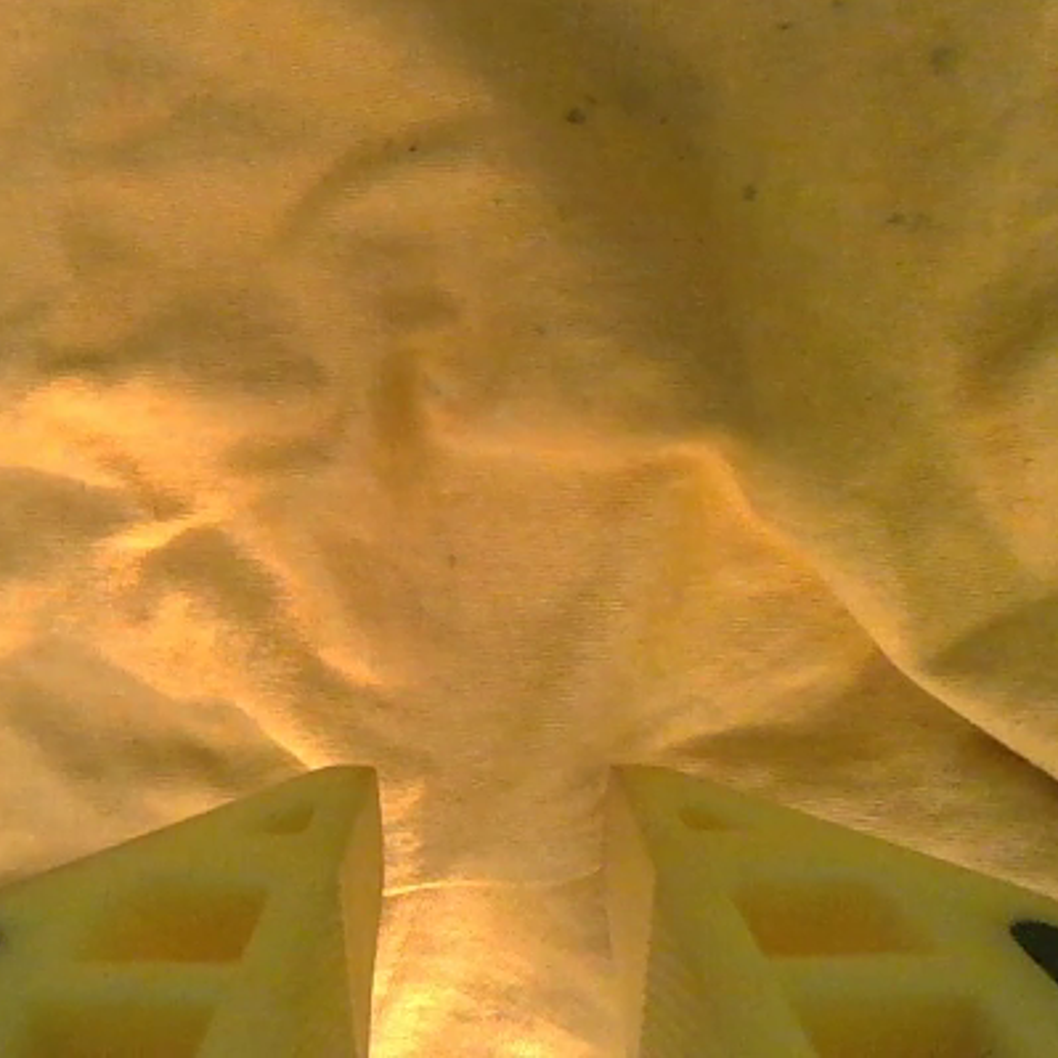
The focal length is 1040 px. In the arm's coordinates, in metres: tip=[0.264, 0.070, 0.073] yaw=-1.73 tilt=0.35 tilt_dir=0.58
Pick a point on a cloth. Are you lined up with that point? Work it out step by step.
Cloth: at (486, 295)
Where the gripper would land: (591, 583)
Error right in the picture ≈ -0.015 m
Error up in the picture ≈ 0.041 m
Picture right, in the arm's axes = (cos(yaw), sin(yaw)) = (cos(-1.73), sin(-1.73)) = (-0.159, -0.987)
Picture up, in the arm's axes = (-sin(yaw), cos(yaw)) = (0.987, -0.159)
Move = error right × picture right + error up × picture up = -0.015 × (-0.159, -0.987) + 0.041 × (0.987, -0.159) = (0.043, 0.008) m
Goal = tip + move = (0.264, 0.070) + (0.043, 0.008) = (0.307, 0.078) m
Distance to move = √(0.043² + 0.008²) = 0.044 m
Lined up (within 0.02 m)? 0.044 ≥ 0.02, so no
